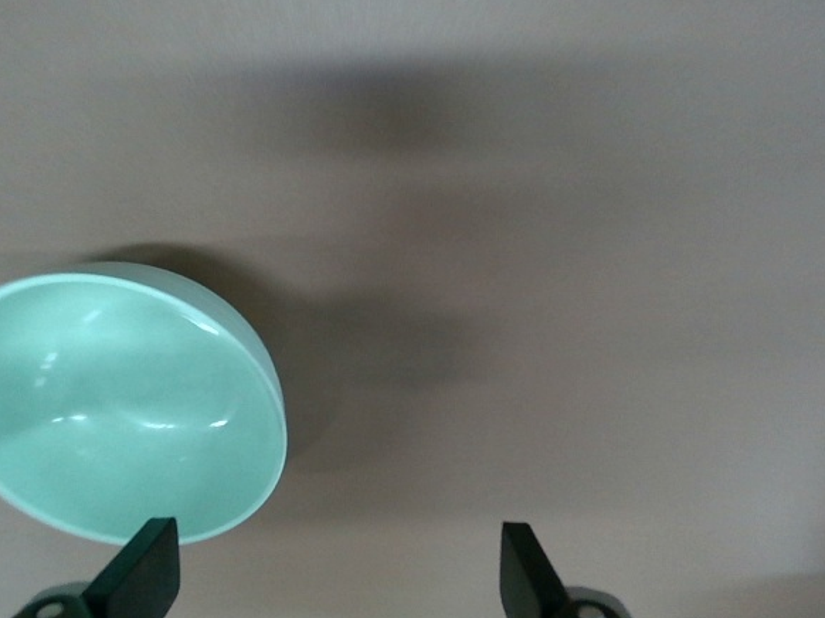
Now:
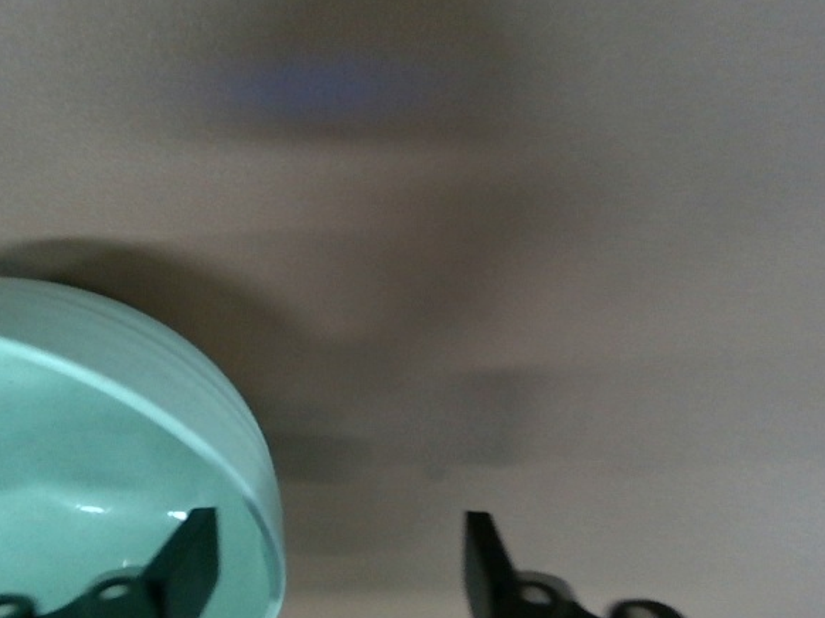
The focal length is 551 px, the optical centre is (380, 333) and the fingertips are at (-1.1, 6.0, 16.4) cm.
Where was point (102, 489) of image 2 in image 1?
[165, 412]
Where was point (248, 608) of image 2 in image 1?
[258, 477]
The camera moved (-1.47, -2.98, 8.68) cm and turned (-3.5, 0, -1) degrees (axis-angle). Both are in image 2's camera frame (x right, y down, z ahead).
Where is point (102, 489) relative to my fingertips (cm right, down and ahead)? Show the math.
In image 1: (165, 412)
Lens distortion: small
Corrected for the turn = (165, 412) rotated by (3.5, 0, 1) degrees = (165, 374)
Parallax in y = 374 - 489 = -115 px
Pixels from centre = 374 - 333 = 41 px
Depth = (focal length × move down - pixels from centre × move ahead) / parallax = (551 × (-2.98) - 41 × 8.68) / (-115) = (-1641.98 - 355.88) / (-115) = -1997.86 / (-115) = 17.4 cm
Right of the camera = (x - centre x) × depth / focal length = (102 - 380) × 17.4 / 551 = -8.8 cm
Down from the camera = (y - centre y) × depth / focal length = (489 - 333) × 17.4 / 551 = 4.9 cm
From the fingertips = (right, down, depth) - fingertips = (-8.8, 4.9, 17.4) - (-1.1, 6.0, 16.4) = (-7.7, -1.1, 1.0) cm
Between the fingers? no
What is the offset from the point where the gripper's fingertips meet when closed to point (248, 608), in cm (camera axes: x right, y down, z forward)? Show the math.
In image 1: (258, 477)
Lens distortion: small
Corrected for the turn = (258, 477) rotated by (3.5, 0, 1) degrees = (258, 439)
Parallax in y = 439 - 608 = -169 px
Pixels from centre = 439 - 333 = 106 px
Depth = (focal length × move down - pixels from centre × move ahead) / parallax = (551 × (-2.98) - 106 × 8.68) / (-169) = (-1641.98 - 920.08) / (-169) = -2562.06 / (-169) = 15.2 cm
Right of the camera = (x - centre x) × depth / focal length = (248 - 380) × 15.2 / 551 = -3.6 cm
Down from the camera = (y - centre y) × depth / focal length = (608 - 333) × 15.2 / 551 = 7.6 cm
From the fingertips = (right, down, depth) - fingertips = (-3.6, 7.6, 15.2) - (-1.1, 6.0, 16.4) = (-2.5, 1.6, -1.2) cm
Between the fingers? maybe
